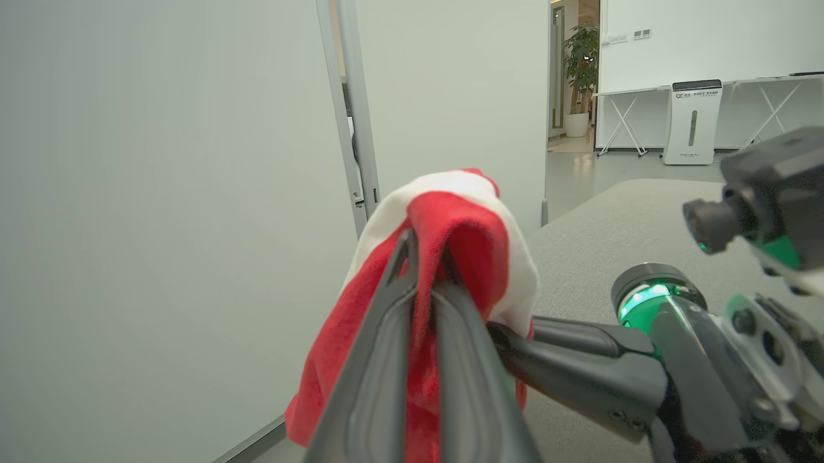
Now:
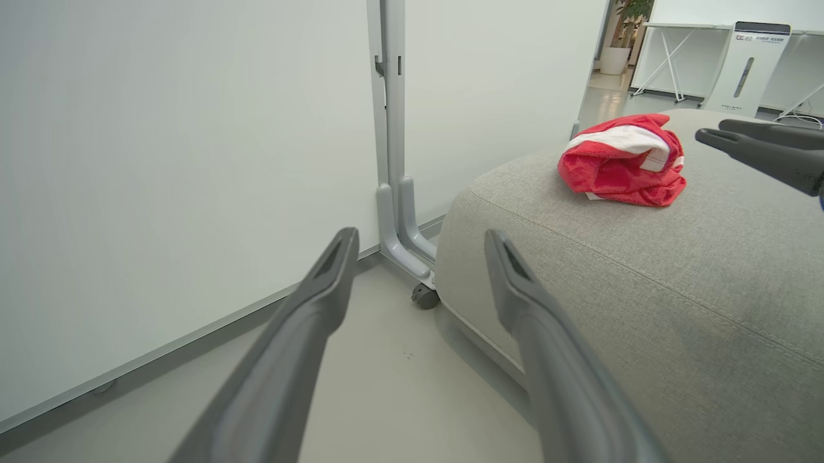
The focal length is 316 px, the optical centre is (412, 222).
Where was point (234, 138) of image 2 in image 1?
[240, 284]
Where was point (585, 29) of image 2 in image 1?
[533, 127]
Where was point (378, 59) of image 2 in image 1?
[357, 197]
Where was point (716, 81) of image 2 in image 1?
[670, 134]
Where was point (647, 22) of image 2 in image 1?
[596, 92]
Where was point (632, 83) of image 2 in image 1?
[596, 144]
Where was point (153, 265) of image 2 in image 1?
[171, 408]
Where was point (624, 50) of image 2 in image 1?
[583, 115]
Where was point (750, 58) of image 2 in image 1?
[694, 111]
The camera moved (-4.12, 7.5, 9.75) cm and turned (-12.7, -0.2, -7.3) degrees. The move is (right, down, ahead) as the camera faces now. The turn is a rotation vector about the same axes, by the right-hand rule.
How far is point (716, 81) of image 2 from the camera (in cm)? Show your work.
In image 1: (670, 134)
Lens distortion: too large to triangulate
Estimated depth ≈ 238.2 cm
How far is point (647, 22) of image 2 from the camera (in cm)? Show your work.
In image 1: (596, 92)
Lens distortion: too large to triangulate
Estimated depth ≈ 297.6 cm
